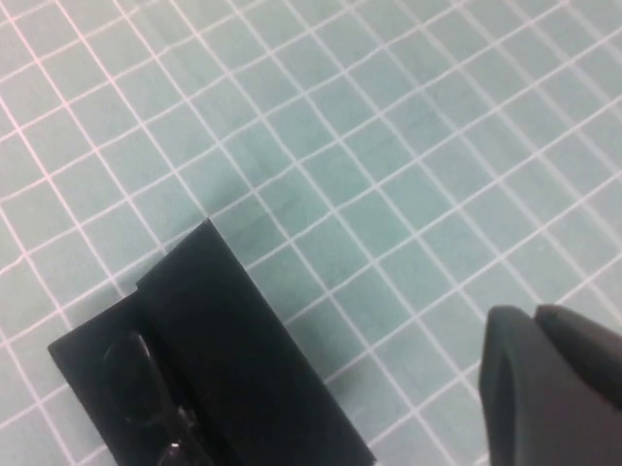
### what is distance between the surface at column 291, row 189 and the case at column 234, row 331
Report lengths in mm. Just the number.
148

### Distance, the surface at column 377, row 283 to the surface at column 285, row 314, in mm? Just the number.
77

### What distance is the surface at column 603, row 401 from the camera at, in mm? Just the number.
83

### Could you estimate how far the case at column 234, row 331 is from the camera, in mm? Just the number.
381

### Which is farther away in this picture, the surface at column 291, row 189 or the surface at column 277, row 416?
surface at column 291, row 189

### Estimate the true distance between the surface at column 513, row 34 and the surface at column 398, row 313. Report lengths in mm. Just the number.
297

